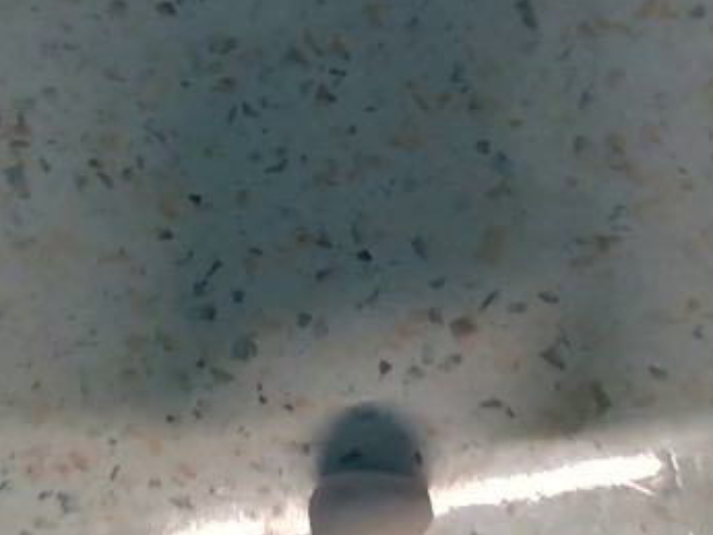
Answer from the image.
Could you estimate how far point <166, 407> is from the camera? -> around 11.1 centimeters
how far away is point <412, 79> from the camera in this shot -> around 9.7 centimeters
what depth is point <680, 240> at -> around 10.0 centimeters
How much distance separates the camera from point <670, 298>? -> around 10.3 centimeters
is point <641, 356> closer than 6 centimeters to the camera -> nope
